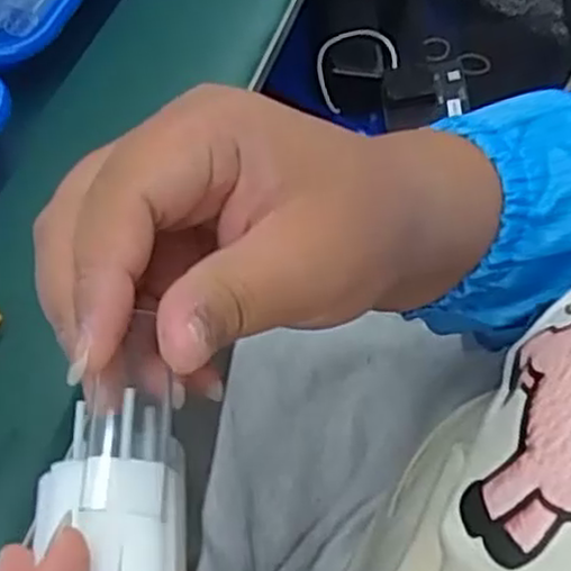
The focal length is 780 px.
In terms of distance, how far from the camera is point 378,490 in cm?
39.8

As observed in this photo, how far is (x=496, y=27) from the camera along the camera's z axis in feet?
2.77

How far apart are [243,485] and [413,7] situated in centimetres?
61.4

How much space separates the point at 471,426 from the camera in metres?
0.36

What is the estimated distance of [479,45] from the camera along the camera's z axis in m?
0.83

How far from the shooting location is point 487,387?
424 millimetres

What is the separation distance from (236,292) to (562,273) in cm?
15.5

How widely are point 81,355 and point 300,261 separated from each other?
0.07 meters

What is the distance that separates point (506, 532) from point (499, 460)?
0.060 ft

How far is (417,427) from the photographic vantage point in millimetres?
418

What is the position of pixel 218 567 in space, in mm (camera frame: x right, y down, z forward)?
(-40, 159, 453)

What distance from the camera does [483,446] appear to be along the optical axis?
23.1cm

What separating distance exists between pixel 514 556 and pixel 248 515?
240 mm

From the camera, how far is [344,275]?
232mm

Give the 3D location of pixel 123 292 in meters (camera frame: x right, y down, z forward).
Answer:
(-0.041, 0.002, 0.194)

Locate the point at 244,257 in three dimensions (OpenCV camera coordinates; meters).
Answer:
(-0.012, -0.008, 0.218)

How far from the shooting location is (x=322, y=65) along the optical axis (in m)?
0.73

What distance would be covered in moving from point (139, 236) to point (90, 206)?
0.02 meters
